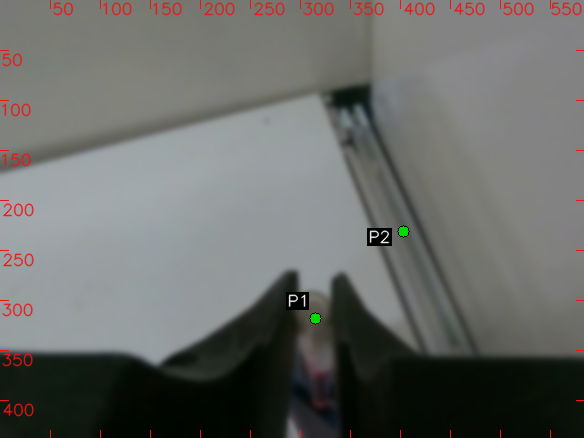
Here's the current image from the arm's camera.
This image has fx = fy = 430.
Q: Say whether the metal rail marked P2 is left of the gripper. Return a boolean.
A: False
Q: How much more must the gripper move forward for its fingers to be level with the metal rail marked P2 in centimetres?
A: 21.3 centimeters
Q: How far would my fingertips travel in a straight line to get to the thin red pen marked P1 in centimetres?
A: 3.1 centimeters
